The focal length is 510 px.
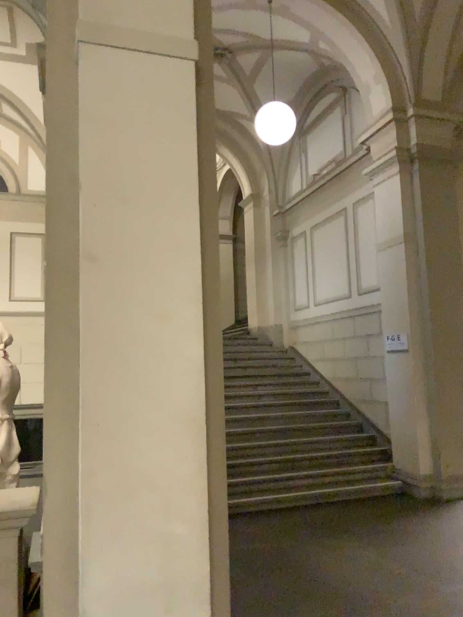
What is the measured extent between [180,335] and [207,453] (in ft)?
1.89

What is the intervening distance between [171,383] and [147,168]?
1.00 m

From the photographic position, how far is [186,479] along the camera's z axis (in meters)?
2.27

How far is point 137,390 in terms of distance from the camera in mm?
2260

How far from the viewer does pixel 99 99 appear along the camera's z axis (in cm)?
236

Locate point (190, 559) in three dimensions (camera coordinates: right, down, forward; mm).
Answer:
(-183, 1104, 2236)

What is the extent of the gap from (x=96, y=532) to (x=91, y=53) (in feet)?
7.00

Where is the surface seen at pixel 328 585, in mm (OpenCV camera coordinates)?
(687, 2008, 3682)

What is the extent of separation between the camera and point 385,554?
4129 mm

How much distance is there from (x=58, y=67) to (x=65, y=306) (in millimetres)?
1136

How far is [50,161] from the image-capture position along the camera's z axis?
8.08 ft

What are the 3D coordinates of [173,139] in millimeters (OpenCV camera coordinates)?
(-280, -795, 2436)

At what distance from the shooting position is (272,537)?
4652mm

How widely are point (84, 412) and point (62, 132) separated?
1314mm

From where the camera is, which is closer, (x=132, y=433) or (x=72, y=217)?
(x=132, y=433)

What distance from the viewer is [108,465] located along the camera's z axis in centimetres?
218

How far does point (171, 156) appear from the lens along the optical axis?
2424mm

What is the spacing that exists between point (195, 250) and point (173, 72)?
88 centimetres

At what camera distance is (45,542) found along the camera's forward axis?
2.22m
